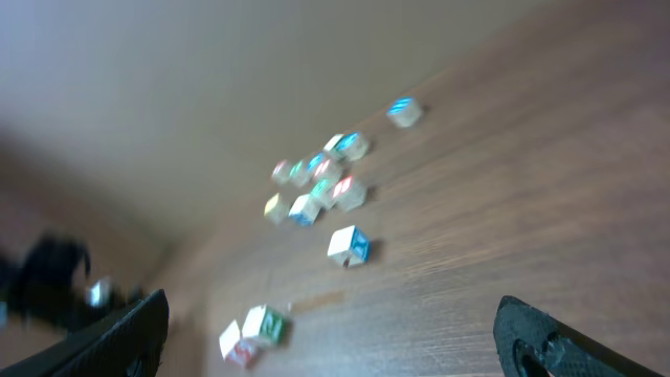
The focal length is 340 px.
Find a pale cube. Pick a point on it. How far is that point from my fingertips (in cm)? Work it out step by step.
Where the fingertips would meet: at (331, 312), depth ≈ 9.5 cm
Pale cube: at (350, 242), depth ≈ 34.9 cm
Forward = object depth - fingertip depth = 34.9 - 9.5 = 25.4 cm
Right of the fingertips ≈ 1.9 cm
Down from the fingertips ≈ 2.1 cm
Straight-line distance = sqrt(forward^2 + right^2 + down^2) = sqrt(25.4^2 + 1.9^2 + 2.1^2) = 25.6 cm
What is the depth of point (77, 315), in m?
0.482
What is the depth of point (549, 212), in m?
0.250
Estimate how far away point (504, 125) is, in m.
0.352
